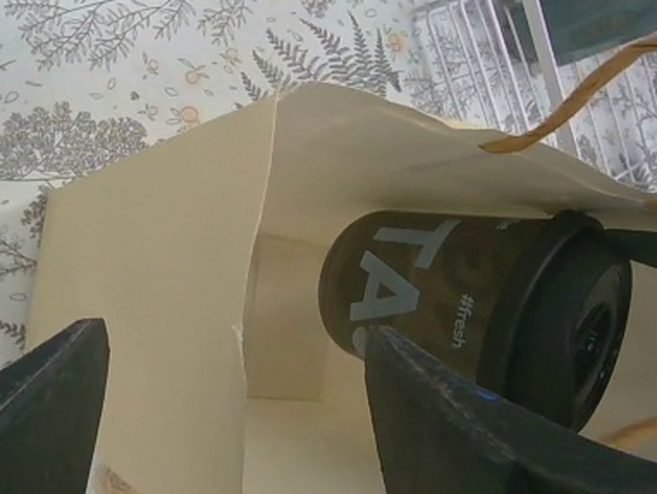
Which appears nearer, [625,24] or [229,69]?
[229,69]

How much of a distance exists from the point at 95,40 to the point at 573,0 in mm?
343

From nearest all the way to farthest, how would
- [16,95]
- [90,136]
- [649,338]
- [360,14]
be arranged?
1. [649,338]
2. [16,95]
3. [90,136]
4. [360,14]

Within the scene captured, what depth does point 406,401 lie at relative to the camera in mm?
114

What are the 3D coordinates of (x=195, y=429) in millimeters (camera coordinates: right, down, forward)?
(-35, 48, 174)

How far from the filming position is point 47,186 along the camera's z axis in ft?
1.21

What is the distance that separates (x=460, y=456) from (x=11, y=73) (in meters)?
0.35

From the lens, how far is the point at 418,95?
53.4 centimetres

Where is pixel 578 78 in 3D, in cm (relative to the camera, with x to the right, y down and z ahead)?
(22.5, -15.3, 64.7)

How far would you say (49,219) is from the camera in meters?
0.35

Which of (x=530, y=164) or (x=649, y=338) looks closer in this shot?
(x=530, y=164)

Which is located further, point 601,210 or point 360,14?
point 360,14

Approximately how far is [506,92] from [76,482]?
1.763ft

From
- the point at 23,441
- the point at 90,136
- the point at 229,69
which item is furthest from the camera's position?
the point at 229,69

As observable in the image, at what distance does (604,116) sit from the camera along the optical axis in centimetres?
66.7

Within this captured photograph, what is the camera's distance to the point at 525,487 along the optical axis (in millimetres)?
70

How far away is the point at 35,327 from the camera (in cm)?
33.9

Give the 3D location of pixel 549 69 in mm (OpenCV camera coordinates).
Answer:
(140, -113, 453)

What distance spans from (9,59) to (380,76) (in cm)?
26.6

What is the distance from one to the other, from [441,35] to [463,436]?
0.50 meters

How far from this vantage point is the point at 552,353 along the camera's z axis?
22.6 centimetres

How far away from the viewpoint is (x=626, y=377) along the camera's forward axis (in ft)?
0.92
